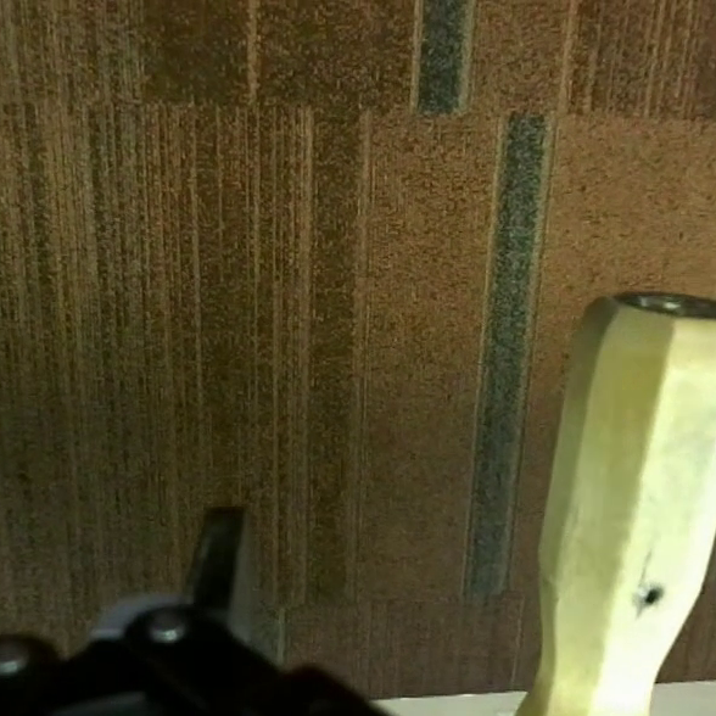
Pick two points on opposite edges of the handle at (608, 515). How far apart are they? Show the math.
Physical size: about 3.5 cm
Opposite edges: (545, 502), (714, 539)
Size in the image = sqrt((714 - 545)^2 + (539 - 502)^2) = 173 px
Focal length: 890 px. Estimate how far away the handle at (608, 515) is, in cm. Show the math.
Depth = focal length * physical size / size in the image = 890 * 3.5 / 173 = 18.0 cm
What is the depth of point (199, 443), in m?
1.065
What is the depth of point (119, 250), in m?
0.968
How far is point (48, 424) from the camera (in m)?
1.026
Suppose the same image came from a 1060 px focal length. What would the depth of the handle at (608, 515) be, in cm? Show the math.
Depth = focal length * physical size / size in the image = 1060 * 3.5 / 173 = 21.4 cm
